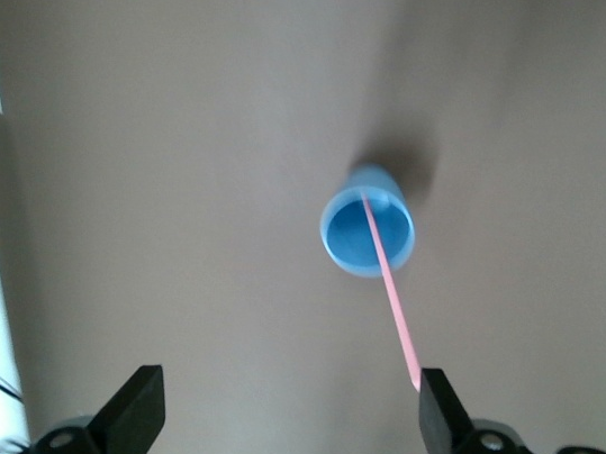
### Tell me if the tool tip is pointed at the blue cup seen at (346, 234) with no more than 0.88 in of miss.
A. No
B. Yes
A

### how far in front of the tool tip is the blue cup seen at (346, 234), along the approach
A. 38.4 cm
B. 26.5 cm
B

